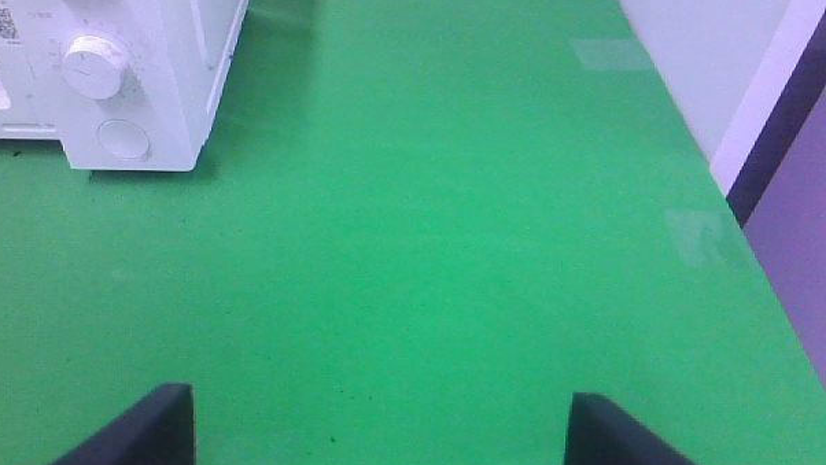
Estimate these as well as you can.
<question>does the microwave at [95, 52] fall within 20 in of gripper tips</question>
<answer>yes</answer>
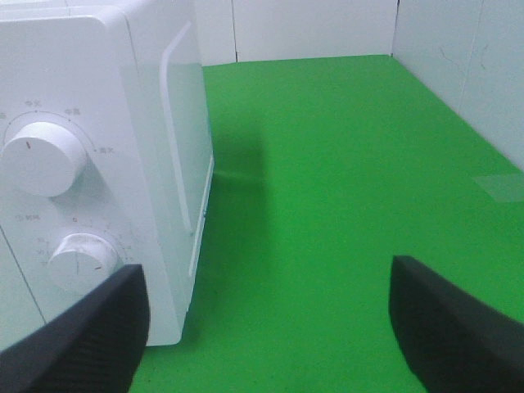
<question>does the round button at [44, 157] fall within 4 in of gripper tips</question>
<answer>no</answer>
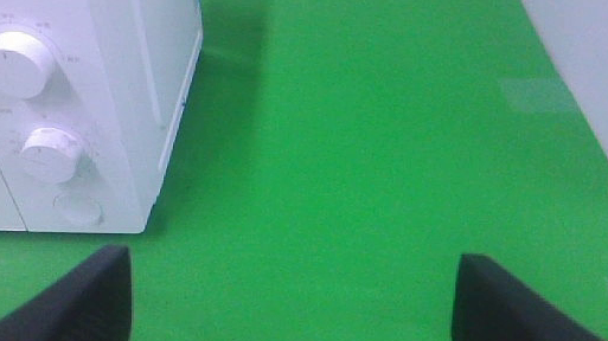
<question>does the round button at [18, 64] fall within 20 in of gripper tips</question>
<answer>yes</answer>
